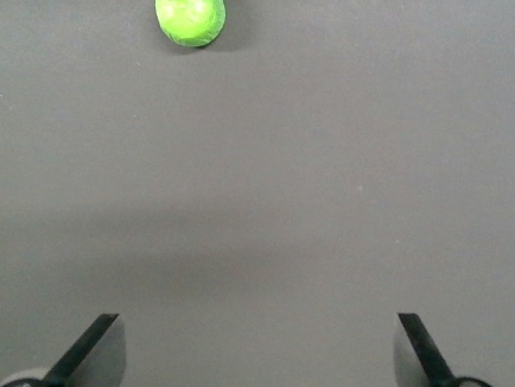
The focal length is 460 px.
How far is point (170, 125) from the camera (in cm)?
55.9
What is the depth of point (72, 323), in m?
0.610
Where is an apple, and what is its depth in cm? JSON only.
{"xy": [190, 10], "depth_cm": 46.3}
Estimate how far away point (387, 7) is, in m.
0.532
